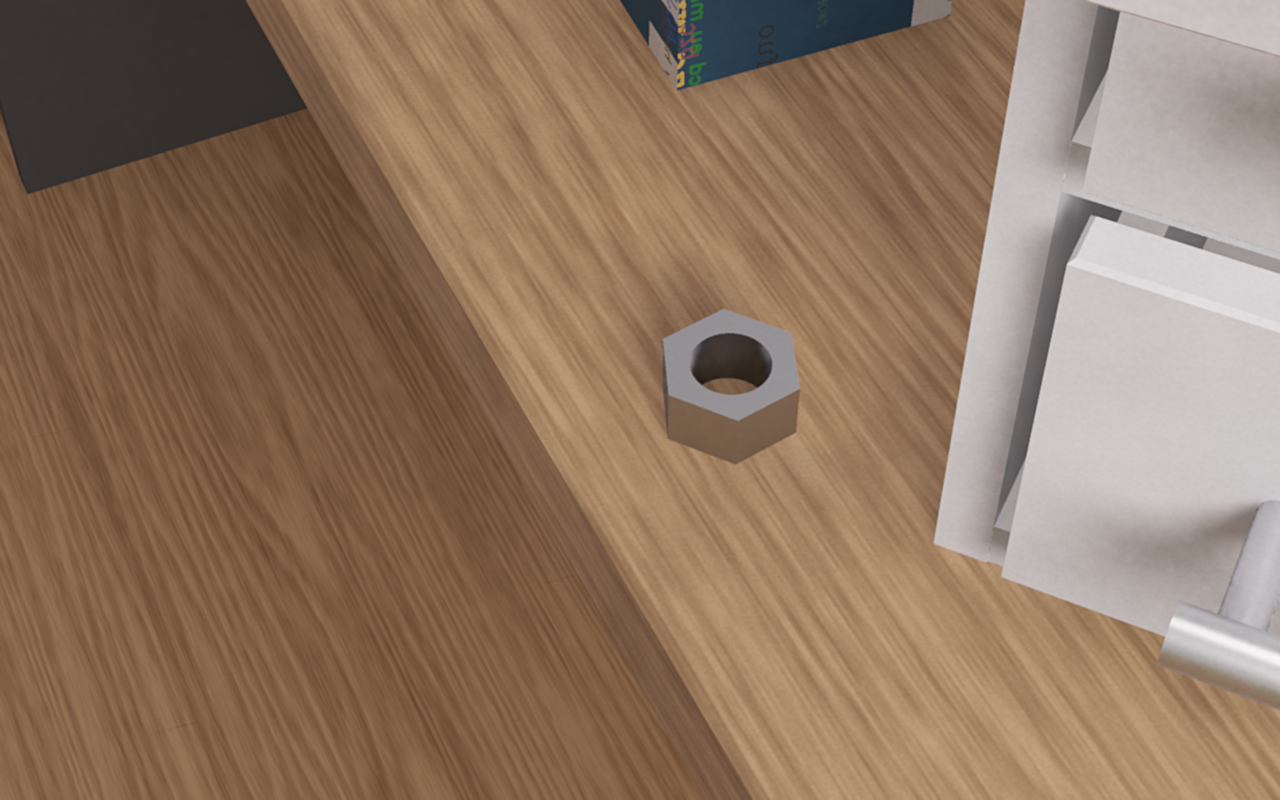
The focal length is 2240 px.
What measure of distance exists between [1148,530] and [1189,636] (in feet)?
0.132

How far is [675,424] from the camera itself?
1.446 ft

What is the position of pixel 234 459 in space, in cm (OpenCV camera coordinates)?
(-22.5, 3.3, 124.5)

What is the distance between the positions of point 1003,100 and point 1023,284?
5.96 inches

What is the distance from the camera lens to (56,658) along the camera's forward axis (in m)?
1.158

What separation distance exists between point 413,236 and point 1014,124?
18.0cm

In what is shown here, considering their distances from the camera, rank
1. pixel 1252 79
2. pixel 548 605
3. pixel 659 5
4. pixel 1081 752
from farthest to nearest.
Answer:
1. pixel 548 605
2. pixel 659 5
3. pixel 1081 752
4. pixel 1252 79

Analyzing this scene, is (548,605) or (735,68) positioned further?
(548,605)

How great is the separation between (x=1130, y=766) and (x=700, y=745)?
0.255 ft

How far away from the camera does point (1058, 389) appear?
1.204 ft

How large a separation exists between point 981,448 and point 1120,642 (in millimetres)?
46

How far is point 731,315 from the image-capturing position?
44.9 cm

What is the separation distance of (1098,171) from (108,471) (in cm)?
98.0

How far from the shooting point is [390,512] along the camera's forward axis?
48.07 inches

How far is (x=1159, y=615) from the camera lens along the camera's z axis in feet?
1.300

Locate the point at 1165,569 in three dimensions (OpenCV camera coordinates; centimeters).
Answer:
(9.1, 2.9, 38.7)

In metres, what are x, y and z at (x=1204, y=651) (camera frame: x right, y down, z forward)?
(0.086, 0.039, 0.343)

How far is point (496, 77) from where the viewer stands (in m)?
0.516

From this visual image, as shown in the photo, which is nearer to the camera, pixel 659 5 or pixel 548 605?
pixel 659 5

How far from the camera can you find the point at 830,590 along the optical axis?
1.383ft

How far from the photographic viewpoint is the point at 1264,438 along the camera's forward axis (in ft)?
1.162

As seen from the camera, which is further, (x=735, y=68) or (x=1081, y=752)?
(x=735, y=68)

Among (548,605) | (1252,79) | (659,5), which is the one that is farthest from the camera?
(548,605)
